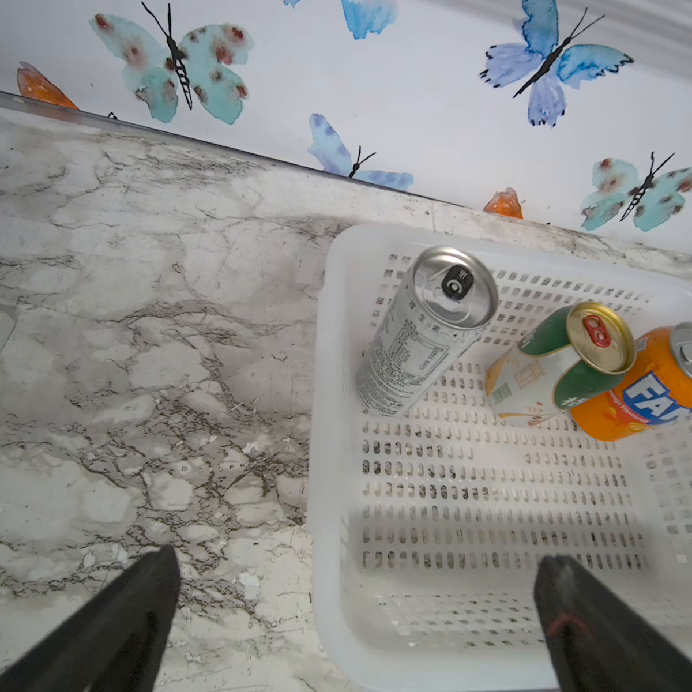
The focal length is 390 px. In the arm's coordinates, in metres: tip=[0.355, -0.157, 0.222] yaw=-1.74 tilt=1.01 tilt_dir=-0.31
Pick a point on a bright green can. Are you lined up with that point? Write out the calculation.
Bright green can: at (575, 356)
Where the gripper would land, going straight down: (306, 582)
Error right in the picture ≈ 0.173 m
Error up in the picture ≈ 0.127 m
Picture right, in the arm's axes = (cos(yaw), sin(yaw)) = (cos(-1.74), sin(-1.74)) = (-0.168, -0.986)
Picture up, in the arm's axes = (-sin(yaw), cos(yaw)) = (0.986, -0.168)
Move = error right * picture right + error up * picture up = 0.173 * (-0.168, -0.986) + 0.127 * (0.986, -0.168) = (0.096, -0.192) m
Target = tip + move = (0.355, -0.157) + (0.096, -0.192) = (0.451, -0.349) m
Length of the move = sqrt(0.096^2 + (-0.192)^2) = 0.215 m
Lined up (within 0.02 m)? 0.215 >= 0.02, so no
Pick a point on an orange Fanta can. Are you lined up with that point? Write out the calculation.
Orange Fanta can: at (679, 378)
Where the gripper would land, going straight down: (306, 582)
Error right in the picture ≈ 0.254 m
Error up in the picture ≈ 0.119 m
Picture right, in the arm's axes = (cos(yaw), sin(yaw)) = (cos(-1.74), sin(-1.74)) = (-0.168, -0.986)
Picture up, in the arm's axes = (-sin(yaw), cos(yaw)) = (0.986, -0.168)
Move = error right * picture right + error up * picture up = 0.254 * (-0.168, -0.986) + 0.119 * (0.986, -0.168) = (0.075, -0.270) m
Target = tip + move = (0.355, -0.157) + (0.075, -0.270) = (0.430, -0.427) m
Length of the move = sqrt(0.075^2 + (-0.270)^2) = 0.280 m
Lined up (within 0.02 m)? 0.280 >= 0.02, so no
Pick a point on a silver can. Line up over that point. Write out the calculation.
Silver can: at (440, 311)
Where the gripper would land, going straight down: (306, 582)
Error right in the picture ≈ 0.060 m
Error up in the picture ≈ 0.121 m
Picture right, in the arm's axes = (cos(yaw), sin(yaw)) = (cos(-1.74), sin(-1.74)) = (-0.168, -0.986)
Picture up, in the arm's axes = (-sin(yaw), cos(yaw)) = (0.986, -0.168)
Move = error right * picture right + error up * picture up = 0.060 * (-0.168, -0.986) + 0.121 * (0.986, -0.168) = (0.109, -0.079) m
Target = tip + move = (0.355, -0.157) + (0.109, -0.079) = (0.464, -0.236) m
Length of the move = sqrt(0.109^2 + (-0.079)^2) = 0.135 m
Lined up before moving (within 0.02 m)? 0.135 >= 0.02, so no
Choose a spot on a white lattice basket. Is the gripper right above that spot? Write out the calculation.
White lattice basket: at (444, 496)
Where the gripper would land, going straight down: (306, 582)
Error right in the picture ≈ 0.122 m
Error up in the picture ≈ 0.061 m
Picture right, in the arm's axes = (cos(yaw), sin(yaw)) = (cos(-1.74), sin(-1.74)) = (-0.168, -0.986)
Picture up, in the arm's axes = (-sin(yaw), cos(yaw)) = (0.986, -0.168)
Move = error right * picture right + error up * picture up = 0.122 * (-0.168, -0.986) + 0.061 * (0.986, -0.168) = (0.040, -0.131) m
Target = tip + move = (0.355, -0.157) + (0.040, -0.131) = (0.395, -0.288) m
Length of the move = sqrt(0.040^2 + (-0.131)^2) = 0.137 m
Lined up (within 0.02 m)? 0.137 >= 0.02, so no
